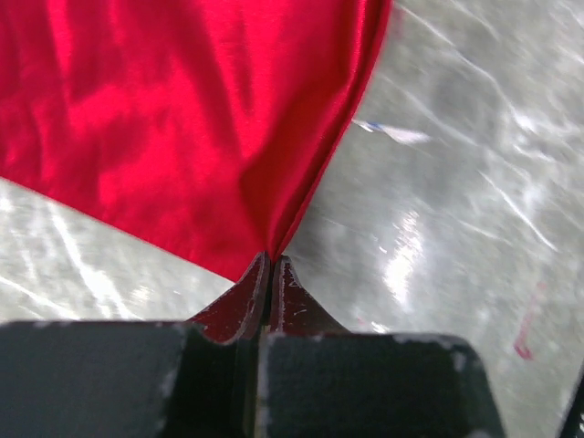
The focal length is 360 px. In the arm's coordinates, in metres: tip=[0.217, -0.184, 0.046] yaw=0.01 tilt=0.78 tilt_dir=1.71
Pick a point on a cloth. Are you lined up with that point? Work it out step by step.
Cloth: at (185, 122)
Going straight down, the gripper lands at: (288, 248)
Error right in the image ≈ -0.052 m
Error up in the image ≈ 0.064 m
Image right, in the arm's axes = (cos(yaw), sin(yaw)) = (cos(0.01), sin(0.01)) = (1.000, 0.010)
Image up, in the arm's axes = (-sin(yaw), cos(yaw)) = (-0.010, 1.000)
Move = error right · image right + error up · image up = -0.052 · (1.000, 0.010) + 0.064 · (-0.010, 1.000) = (-0.053, 0.063) m
New position = tip + move = (0.217, -0.184) + (-0.053, 0.063) = (0.164, -0.121) m
Distance to move = √((-0.053)² + 0.063²) = 0.082 m
Lined up (within 0.02 m)? 0.082 ≥ 0.02, so no
